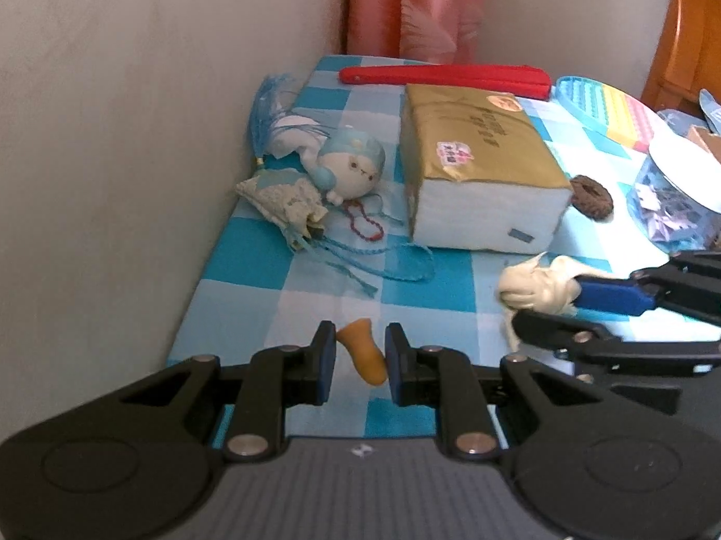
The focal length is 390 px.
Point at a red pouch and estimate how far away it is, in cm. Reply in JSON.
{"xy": [444, 75], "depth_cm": 44.0}
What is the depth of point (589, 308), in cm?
17.5
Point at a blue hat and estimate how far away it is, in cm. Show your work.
Location: (355, 142)
Endpoints: (326, 140), (385, 156)
Size in pixels = √((385 − 326)² + (156 − 140)²) = 61 px
Real size ≈ 4.2 cm
Depth = focal length × real size ÷ size in pixels = 390 × 4.2 ÷ 61 = 26.9 cm
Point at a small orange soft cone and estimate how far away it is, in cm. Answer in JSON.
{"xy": [361, 353], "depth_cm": 14.3}
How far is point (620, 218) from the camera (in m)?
0.284
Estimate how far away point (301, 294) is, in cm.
21.8
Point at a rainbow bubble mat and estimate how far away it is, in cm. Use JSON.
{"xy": [611, 109], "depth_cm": 44.0}
